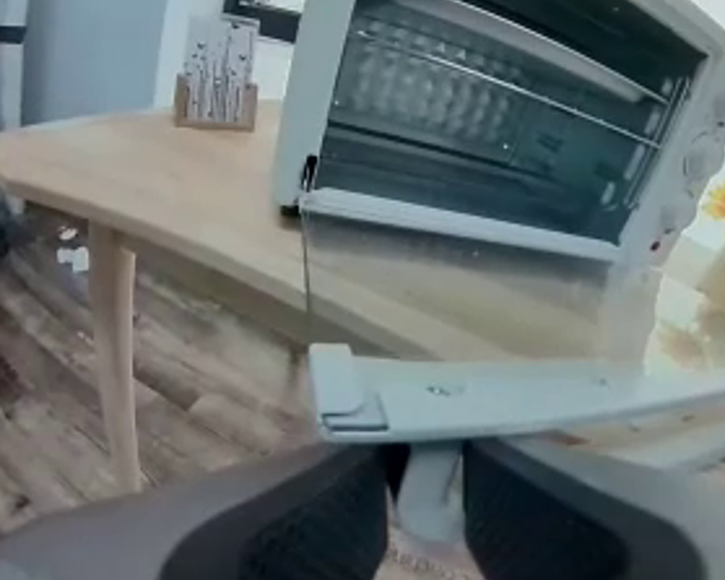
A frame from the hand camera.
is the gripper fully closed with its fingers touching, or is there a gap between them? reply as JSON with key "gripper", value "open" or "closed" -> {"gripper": "open"}
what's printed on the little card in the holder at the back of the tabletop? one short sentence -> It has dark, thin plant-like stems on a pale background.
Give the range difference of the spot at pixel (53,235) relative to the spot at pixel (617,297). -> 98 centimeters
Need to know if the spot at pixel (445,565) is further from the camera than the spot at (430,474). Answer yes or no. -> yes
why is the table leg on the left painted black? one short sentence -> It isn't black, the leg is a light wood colour.
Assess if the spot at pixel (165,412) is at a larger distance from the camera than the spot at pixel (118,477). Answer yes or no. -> yes
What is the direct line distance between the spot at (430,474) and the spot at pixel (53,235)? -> 171 centimeters
